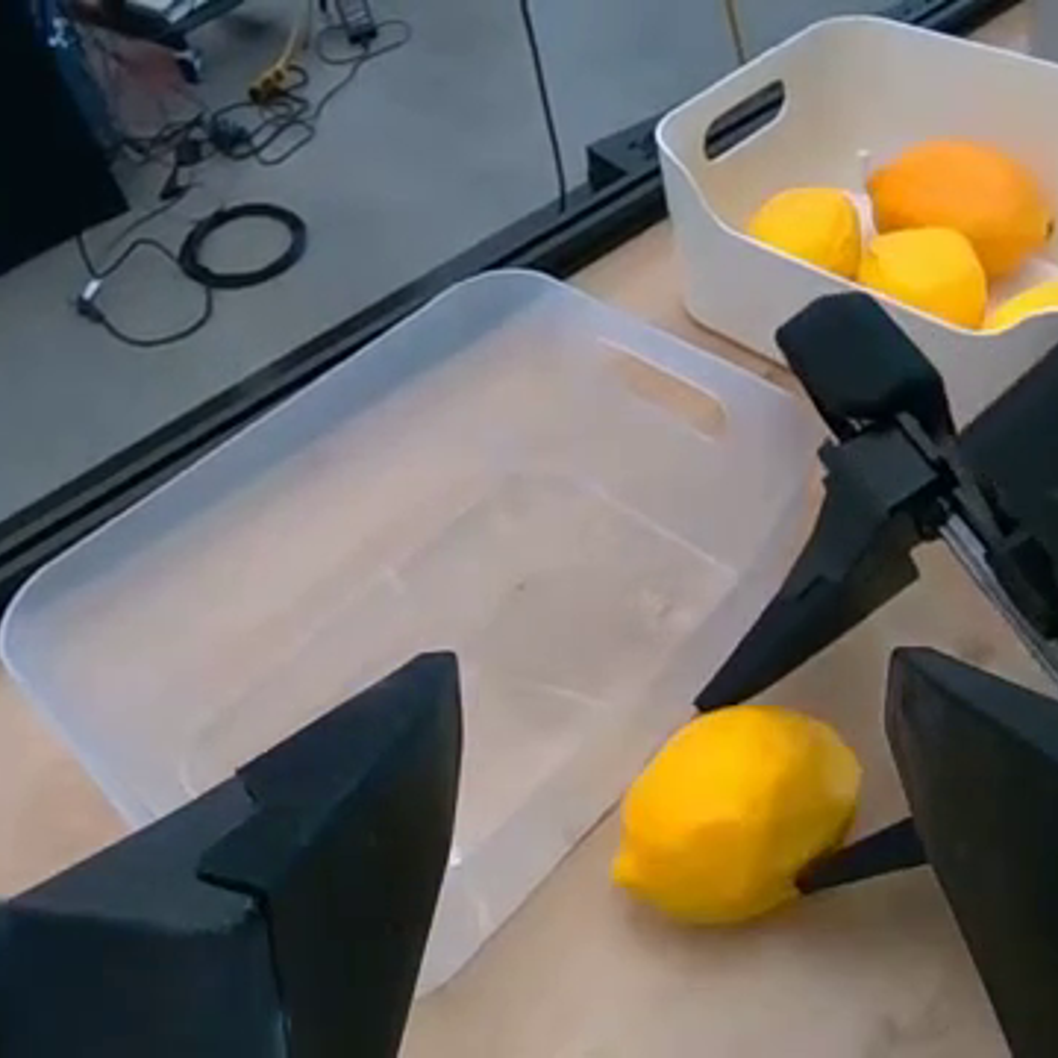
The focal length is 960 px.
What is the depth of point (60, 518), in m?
0.358
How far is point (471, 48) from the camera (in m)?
2.572
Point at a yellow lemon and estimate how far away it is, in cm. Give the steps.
Position in the image: (745, 792)
Endpoints: (676, 915), (795, 712)
Span in pixels = √((795 − 676)² + (915 − 712)²) = 235 px
True span ≈ 6.0 cm
Distance = focal length × true span ÷ span in pixels = 960 × 6.0 ÷ 235 = 24.5 cm
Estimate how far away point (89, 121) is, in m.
2.059
